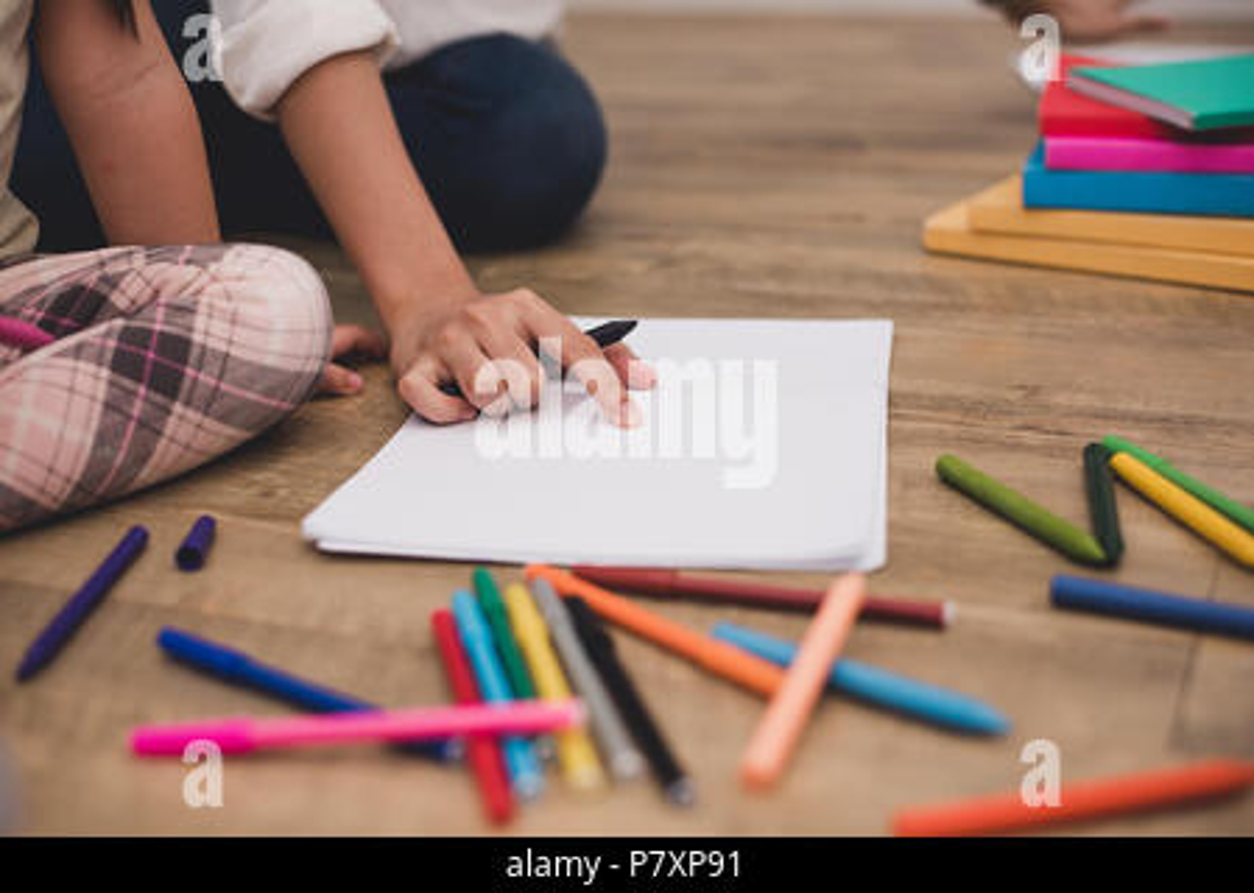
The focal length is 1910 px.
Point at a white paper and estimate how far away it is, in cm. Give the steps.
Location: (663, 470)
Opposite edges: (305, 526), (886, 425)
Size in pixels = √((886 − 305)² + (526 − 425)²) = 590 px
Physical size ≈ 23.2 cm
Depth = focal length × physical size / size in pixels = 1910 × 23.2 / 590 = 75.1 cm
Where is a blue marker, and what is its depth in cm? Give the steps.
Location: (280, 685)
Opposite edges: (157, 634), (459, 757)
Size in pixels = √((459 − 157)² + (757 − 634)²) = 326 px
Physical size ≈ 11.0 cm
Depth = focal length × physical size / size in pixels = 1910 × 11.0 / 326 = 64.4 cm
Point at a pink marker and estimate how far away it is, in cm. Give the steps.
Location: (361, 726)
Opposite edges: (132, 743), (579, 715)
Size in pixels = √((579 − 132)² + (743 − 715)²) = 448 px
Physical size ≈ 14.0 cm
Depth = focal length × physical size / size in pixels = 1910 × 14.0 / 448 = 59.7 cm
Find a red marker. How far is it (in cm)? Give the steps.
Location: (758, 593)
Opposite edges: (571, 570), (950, 615)
Size in pixels = √((950 − 571)² + (615 − 570)²) = 382 px
Physical size ≈ 13.5 cm
Depth = focal length × physical size / size in pixels = 1910 × 13.5 / 382 = 67.5 cm
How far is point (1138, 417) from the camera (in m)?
0.828
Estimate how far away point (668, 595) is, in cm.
68.4
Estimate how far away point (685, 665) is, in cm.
65.0
